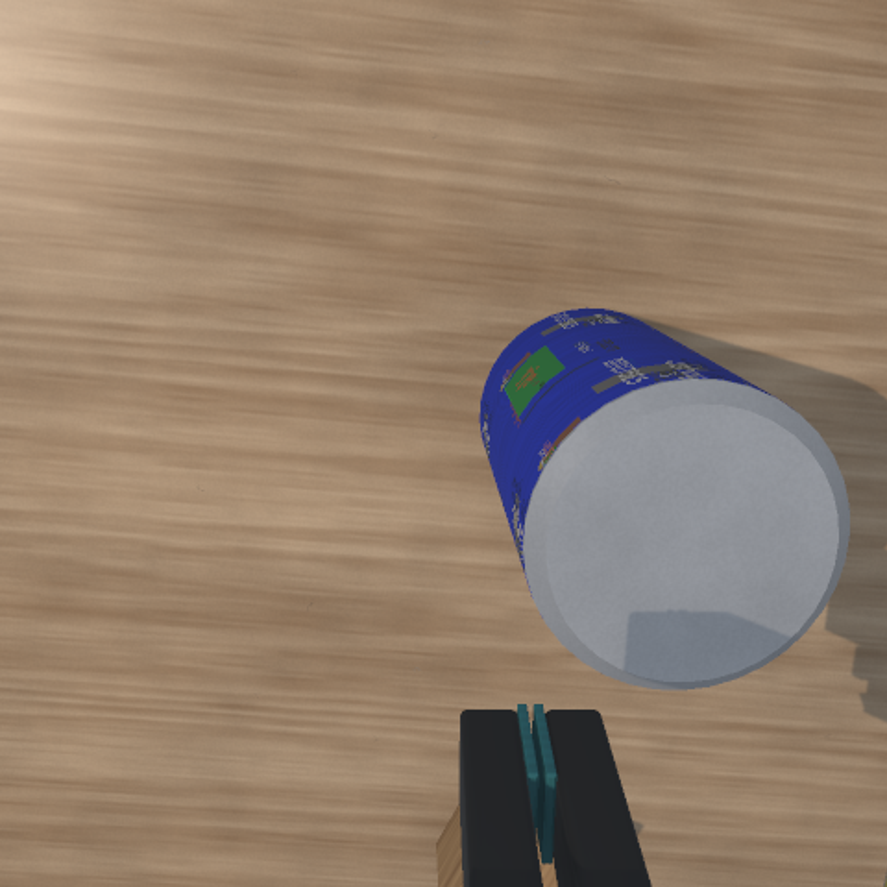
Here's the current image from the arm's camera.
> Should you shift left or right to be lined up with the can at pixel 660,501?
Right
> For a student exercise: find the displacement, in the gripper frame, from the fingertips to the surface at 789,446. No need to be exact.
Right by 6 cm / up by 2 cm / forward by 6 cm
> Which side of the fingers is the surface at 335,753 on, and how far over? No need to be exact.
Left by 5 cm
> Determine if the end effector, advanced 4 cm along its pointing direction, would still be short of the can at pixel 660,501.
Yes
